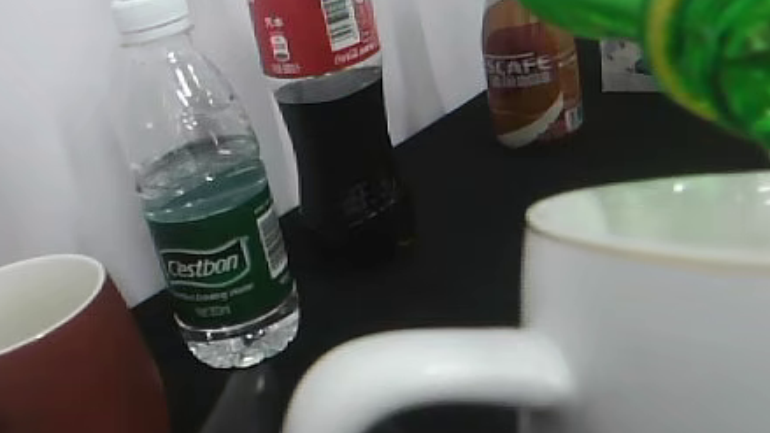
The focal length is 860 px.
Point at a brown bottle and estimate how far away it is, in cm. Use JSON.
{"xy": [530, 53], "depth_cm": 48.5}
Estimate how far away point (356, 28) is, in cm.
38.4
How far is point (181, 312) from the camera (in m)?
0.369
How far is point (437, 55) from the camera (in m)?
0.602
